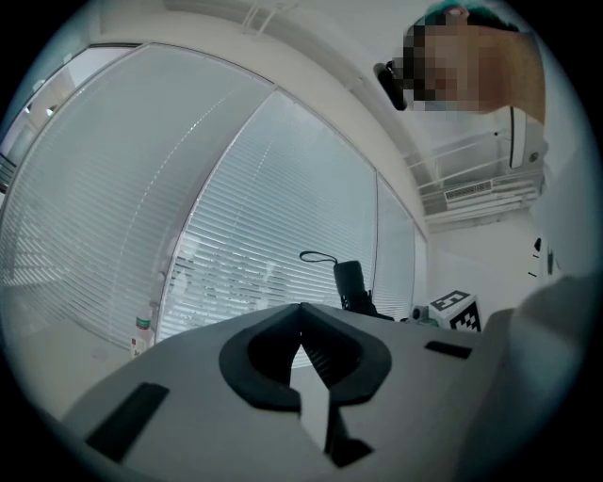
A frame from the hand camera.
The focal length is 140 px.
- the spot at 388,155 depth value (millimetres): 1697
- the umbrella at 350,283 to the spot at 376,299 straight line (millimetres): 1002
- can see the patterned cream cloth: No.
